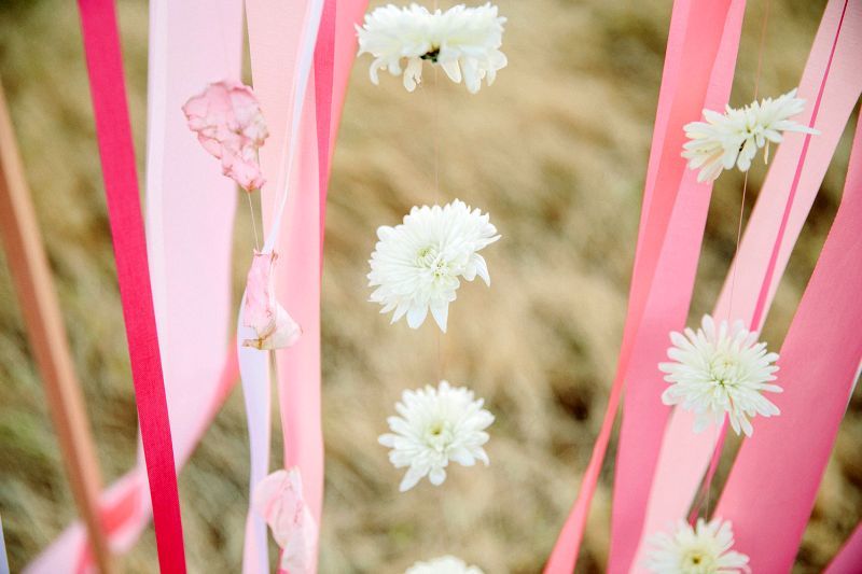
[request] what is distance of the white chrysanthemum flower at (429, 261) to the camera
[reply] 17.0 in
